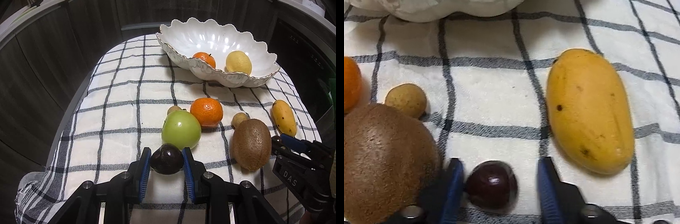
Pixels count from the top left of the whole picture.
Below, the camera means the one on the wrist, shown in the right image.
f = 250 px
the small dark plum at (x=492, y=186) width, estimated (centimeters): 2.5
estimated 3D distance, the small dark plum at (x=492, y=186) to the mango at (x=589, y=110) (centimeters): 6.1
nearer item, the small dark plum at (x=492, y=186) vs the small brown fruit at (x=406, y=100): small dark plum
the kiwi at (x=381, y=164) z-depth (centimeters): 9.2
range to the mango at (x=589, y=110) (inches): 4.8
